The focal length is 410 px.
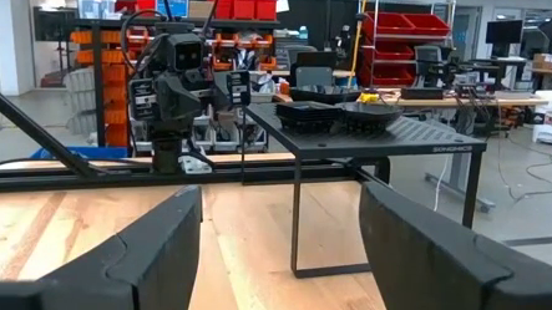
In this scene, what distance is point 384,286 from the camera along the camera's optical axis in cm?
9.6

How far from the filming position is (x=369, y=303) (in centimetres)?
43.9

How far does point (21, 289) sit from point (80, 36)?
9.304 feet

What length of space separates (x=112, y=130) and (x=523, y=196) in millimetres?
2983

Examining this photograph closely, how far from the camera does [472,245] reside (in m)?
0.07

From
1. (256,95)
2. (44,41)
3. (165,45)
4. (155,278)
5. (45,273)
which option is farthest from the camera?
(44,41)

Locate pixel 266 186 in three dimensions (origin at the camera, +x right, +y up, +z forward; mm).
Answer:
(-21, -57, 762)

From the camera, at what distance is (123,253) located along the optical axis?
0.07 meters

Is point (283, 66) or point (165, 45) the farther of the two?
point (283, 66)

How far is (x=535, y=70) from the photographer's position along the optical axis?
474.4cm

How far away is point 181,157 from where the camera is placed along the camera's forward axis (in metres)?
0.78

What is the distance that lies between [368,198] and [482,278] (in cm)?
4.0

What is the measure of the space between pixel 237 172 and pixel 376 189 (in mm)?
676

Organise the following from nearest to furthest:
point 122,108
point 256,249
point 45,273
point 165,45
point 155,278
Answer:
point 155,278 → point 45,273 → point 256,249 → point 165,45 → point 122,108

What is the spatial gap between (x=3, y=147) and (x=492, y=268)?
13.712 ft

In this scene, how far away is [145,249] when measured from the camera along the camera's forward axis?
68 millimetres

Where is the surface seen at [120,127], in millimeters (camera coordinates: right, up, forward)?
(-1037, 182, 2592)

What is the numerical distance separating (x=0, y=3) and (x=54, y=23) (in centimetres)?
65.5

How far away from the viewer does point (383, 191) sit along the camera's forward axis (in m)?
0.10

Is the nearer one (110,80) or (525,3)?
(110,80)

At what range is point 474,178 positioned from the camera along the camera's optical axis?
512 mm

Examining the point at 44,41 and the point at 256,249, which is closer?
the point at 256,249

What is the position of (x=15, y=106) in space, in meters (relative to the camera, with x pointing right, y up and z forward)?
(-0.445, 0.082, 0.644)
